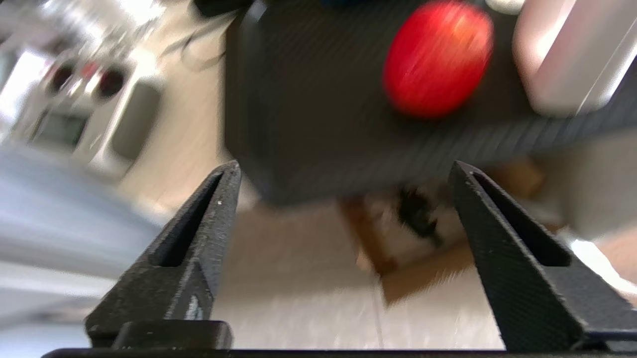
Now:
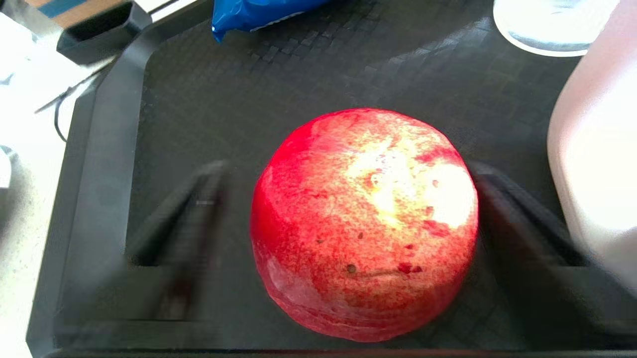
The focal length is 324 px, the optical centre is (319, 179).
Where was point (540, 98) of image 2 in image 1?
[507, 33]
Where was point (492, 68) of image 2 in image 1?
hidden
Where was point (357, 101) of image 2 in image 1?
hidden
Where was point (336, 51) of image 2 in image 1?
[397, 12]
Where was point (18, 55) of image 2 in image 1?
[146, 13]
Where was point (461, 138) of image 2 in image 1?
hidden
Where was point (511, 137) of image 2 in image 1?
[493, 49]
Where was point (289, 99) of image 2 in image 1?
[370, 36]
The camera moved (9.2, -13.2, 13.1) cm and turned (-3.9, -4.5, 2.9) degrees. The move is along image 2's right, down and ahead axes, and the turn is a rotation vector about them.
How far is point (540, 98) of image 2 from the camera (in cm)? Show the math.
In image 1: (507, 33)
Lens distortion: small
With the camera's turn undone = (507, 33) rotated by (3.9, 4.5, -2.9) degrees = (541, -14)
Parallax in y = -14 − 98 = -112 px
Pixels from centre = -14 − 179 = -193 px
Depth = (focal length × move down − pixels from centre × move ahead) ÷ parallax = (324 × (-13.2) − (-193) × 13.1) ÷ (-112) = (-4276.8 − (-2528.3)) ÷ (-112) = -1748.5 ÷ (-112) = 15.6 cm
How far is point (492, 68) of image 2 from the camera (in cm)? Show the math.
In image 1: hidden, so can't triangulate
Depth ≈ 16.3 cm
